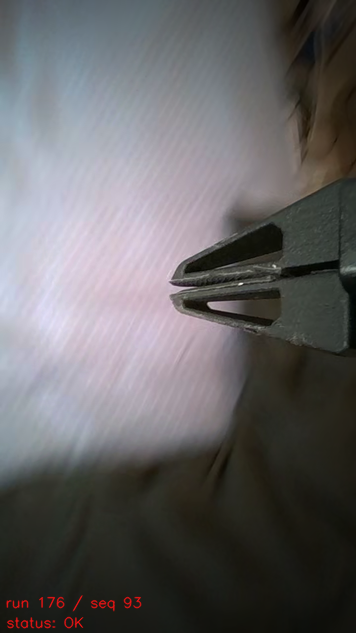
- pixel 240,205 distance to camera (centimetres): 27
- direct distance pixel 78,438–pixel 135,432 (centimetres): 4
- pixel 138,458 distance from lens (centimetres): 24
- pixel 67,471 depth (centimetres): 23
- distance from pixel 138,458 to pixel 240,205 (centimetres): 22
